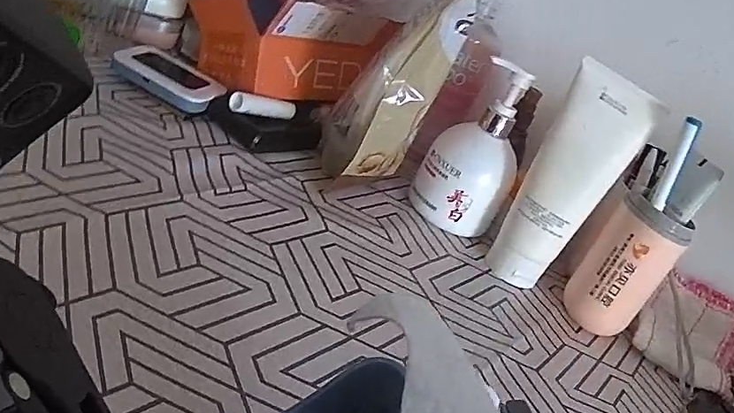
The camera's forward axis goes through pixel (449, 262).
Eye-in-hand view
Determine the 3D coordinates of the white tube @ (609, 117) in the camera frame, defined as x right, y down, z forward, and express them in cm.
(11.4, -11.6, 46.8)
